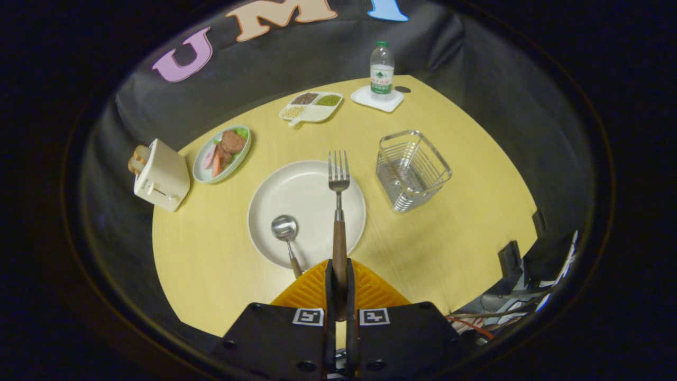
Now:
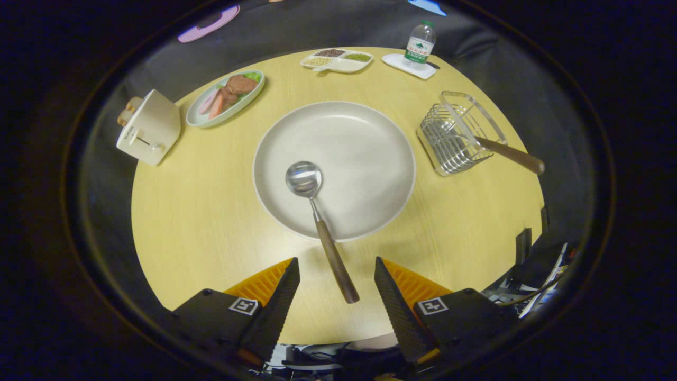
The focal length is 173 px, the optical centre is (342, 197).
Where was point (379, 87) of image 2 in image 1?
[346, 133]
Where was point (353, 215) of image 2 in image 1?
[321, 252]
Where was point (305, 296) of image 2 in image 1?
hidden
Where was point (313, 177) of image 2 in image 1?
[289, 227]
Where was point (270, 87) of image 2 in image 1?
[256, 143]
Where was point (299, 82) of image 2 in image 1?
[279, 138]
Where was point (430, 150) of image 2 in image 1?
[384, 192]
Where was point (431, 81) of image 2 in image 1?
[399, 112]
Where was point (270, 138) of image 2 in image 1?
[257, 197]
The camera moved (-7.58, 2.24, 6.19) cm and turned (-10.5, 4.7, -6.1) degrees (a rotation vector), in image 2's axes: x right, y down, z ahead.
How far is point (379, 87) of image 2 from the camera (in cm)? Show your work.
Match in image 1: (346, 133)
Lens distortion: too large to triangulate
Depth by eye ≈ 28.3 cm
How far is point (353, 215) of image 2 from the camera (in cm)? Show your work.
Match in image 1: (321, 252)
Lens distortion: too large to triangulate
Depth by eye ≈ 20.6 cm
